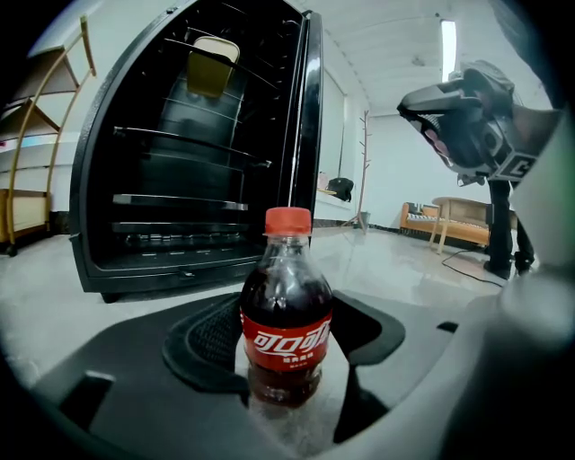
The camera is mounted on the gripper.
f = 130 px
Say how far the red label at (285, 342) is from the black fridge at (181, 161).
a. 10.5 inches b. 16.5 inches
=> b
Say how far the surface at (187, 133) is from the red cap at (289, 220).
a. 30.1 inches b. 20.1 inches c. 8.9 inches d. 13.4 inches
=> b
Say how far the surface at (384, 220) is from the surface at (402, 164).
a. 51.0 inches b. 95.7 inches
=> a
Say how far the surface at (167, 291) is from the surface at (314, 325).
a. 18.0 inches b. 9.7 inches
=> b
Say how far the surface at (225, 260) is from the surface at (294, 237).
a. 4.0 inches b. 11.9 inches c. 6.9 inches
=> c
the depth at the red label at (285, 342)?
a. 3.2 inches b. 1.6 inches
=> a
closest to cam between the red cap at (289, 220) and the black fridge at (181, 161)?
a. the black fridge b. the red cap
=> b
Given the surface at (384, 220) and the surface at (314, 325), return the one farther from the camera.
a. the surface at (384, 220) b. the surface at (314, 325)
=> a
